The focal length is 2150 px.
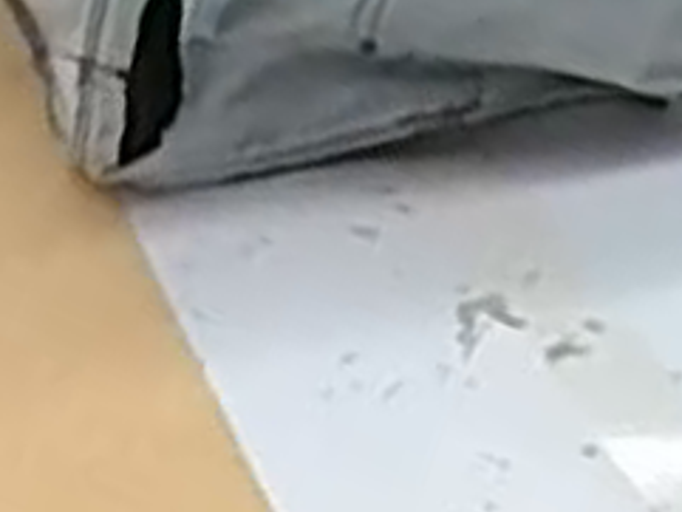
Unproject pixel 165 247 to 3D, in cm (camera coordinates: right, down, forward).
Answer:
(-6.0, -0.3, 74.7)

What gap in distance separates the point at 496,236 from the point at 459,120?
0.207ft

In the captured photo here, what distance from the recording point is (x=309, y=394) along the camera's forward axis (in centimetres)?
68.4

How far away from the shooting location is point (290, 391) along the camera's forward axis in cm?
68.3

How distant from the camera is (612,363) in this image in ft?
2.28

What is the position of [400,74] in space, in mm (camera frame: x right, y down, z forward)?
(22, -68, 809)

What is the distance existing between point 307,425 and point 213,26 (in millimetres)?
180

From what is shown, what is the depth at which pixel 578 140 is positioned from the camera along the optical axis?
31.60 inches

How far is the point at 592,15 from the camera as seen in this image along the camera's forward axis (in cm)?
77.6

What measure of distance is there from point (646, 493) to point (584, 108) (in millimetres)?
219

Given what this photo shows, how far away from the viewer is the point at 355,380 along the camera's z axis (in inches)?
27.14

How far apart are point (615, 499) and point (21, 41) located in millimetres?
325

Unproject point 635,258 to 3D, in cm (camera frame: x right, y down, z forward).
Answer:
(10.3, 0.1, 74.5)

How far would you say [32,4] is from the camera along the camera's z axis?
0.83 m

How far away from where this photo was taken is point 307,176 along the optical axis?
31.22 inches

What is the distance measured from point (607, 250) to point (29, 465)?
0.717 feet

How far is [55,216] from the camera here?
2.503 ft

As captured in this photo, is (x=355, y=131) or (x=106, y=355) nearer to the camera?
(x=106, y=355)

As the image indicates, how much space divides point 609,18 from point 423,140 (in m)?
0.08
